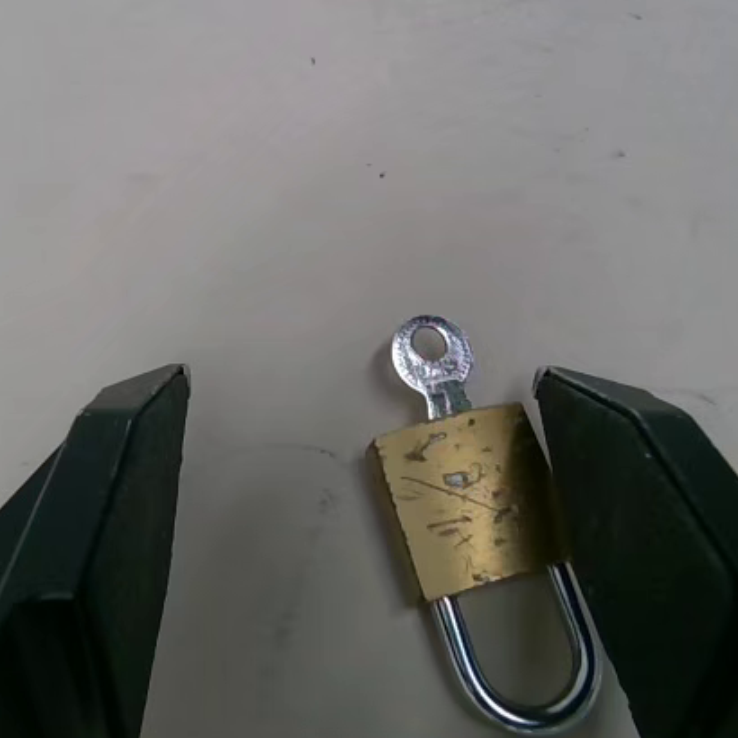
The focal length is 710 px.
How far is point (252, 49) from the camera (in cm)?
13.2
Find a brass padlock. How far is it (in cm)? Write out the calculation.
Position in the image: (467, 474)
Edge pixels: (412, 319), (553, 731)
Size in the image = sqrt((553 - 412)^2 + (731 - 319)^2) = 435 px
True size: about 5.8 cm
Depth = focal length * true size / size in the image = 710 * 5.8 / 435 = 9.5 cm
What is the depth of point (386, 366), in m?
0.106
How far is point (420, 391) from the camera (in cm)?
10.4
